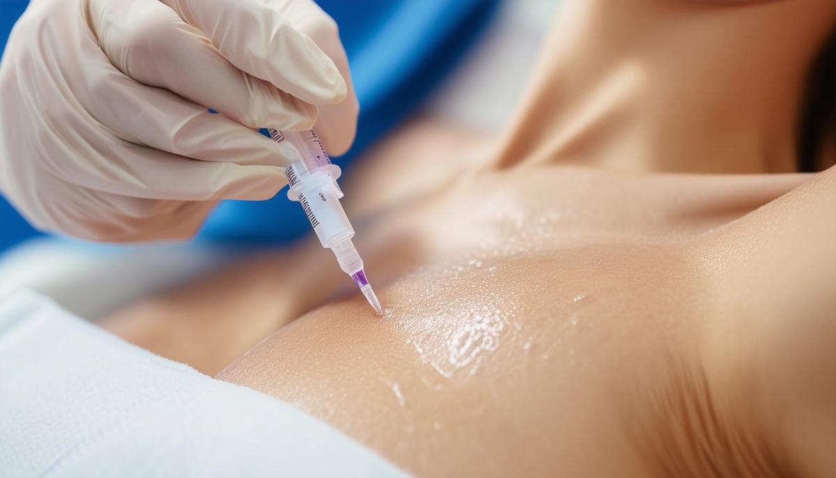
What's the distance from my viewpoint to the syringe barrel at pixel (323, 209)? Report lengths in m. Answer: roughly 0.32 m
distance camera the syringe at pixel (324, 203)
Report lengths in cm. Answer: roughly 32 cm
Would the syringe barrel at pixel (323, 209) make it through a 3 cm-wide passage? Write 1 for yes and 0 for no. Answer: 1
